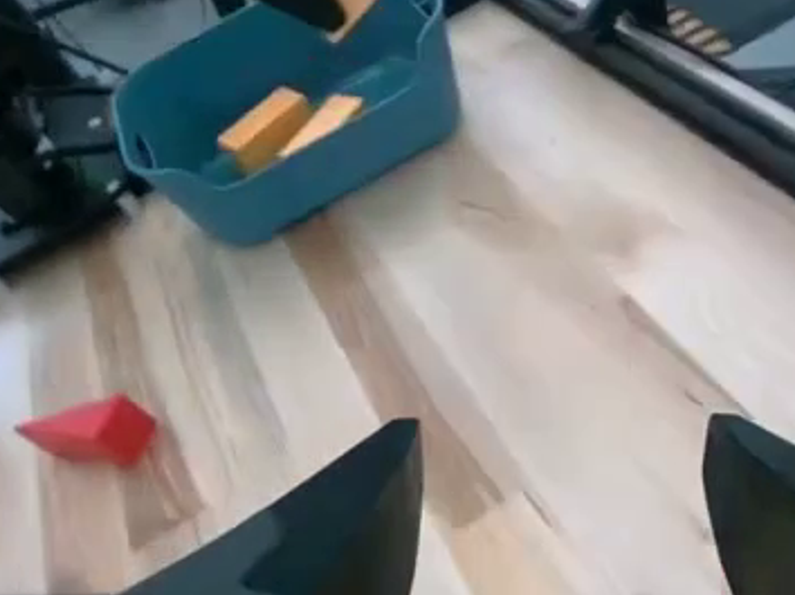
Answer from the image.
1. Suppose the picture is rotated 180 degrees. Which side of the gripper would the red wedge block at (99, 432) then be on, left or right?
right
2. In the camera view, does sliding the red wedge block at (99, 432) away from the orange block at (279, 115) mean moving it left or right?
left
